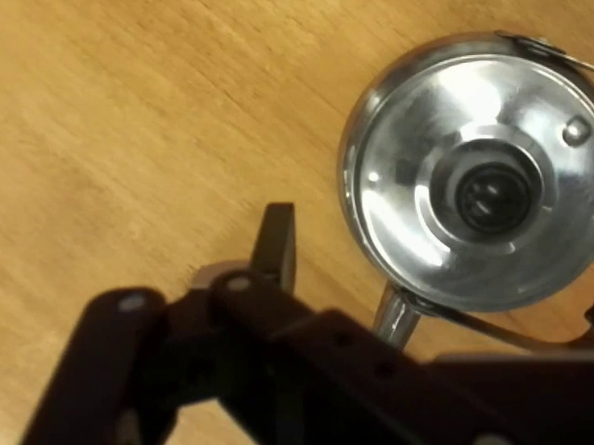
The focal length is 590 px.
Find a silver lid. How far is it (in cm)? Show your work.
Pixel: (479, 158)
Endpoints: (424, 298), (534, 57)
Apparent span = √((534 - 424)² + (298 - 57)²) = 265 px
Physical span ≈ 10.1 cm
Distance = focal length · physical span / apparent span = 590 · 10.1 / 265 = 22.5 cm
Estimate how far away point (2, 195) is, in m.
0.318
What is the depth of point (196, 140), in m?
0.300
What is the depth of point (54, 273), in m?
0.322
